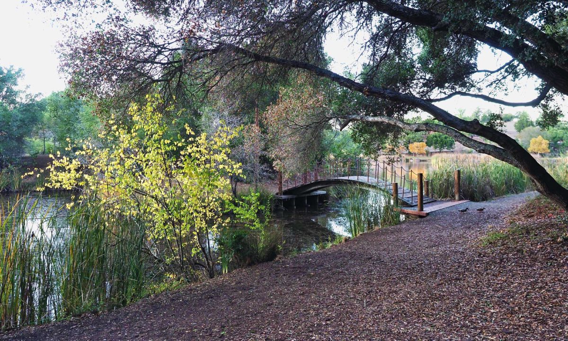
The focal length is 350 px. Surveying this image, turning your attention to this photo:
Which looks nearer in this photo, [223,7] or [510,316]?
[510,316]

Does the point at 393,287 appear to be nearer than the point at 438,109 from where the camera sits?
Yes

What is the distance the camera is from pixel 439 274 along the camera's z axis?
13.6ft

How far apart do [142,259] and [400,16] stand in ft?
15.9

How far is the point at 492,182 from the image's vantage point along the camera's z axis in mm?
12555

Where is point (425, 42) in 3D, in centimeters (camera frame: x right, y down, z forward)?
(304, -275, 760)

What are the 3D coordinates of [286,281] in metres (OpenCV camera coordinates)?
(0.03, 1.45, 4.64)

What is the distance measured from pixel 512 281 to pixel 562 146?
3784 centimetres

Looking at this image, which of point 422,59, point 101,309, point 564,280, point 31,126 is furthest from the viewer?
point 31,126

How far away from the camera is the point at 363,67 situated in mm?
7883

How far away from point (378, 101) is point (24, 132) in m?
25.2

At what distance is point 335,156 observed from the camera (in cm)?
2088

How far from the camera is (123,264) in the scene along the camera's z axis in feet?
14.9

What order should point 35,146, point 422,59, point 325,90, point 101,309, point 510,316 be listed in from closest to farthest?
point 510,316 < point 101,309 < point 422,59 < point 325,90 < point 35,146

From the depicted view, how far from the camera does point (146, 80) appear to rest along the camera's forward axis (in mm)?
5676

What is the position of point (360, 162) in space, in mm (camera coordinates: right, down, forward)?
(3977, -428, 18266)

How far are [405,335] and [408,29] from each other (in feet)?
18.6

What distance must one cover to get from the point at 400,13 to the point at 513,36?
1506 mm

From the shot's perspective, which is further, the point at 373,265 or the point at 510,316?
the point at 373,265

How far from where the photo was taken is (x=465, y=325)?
2.72 m

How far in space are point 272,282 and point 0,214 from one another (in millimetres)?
3273

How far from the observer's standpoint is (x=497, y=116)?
7082 millimetres

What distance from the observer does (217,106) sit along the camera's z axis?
43.1ft
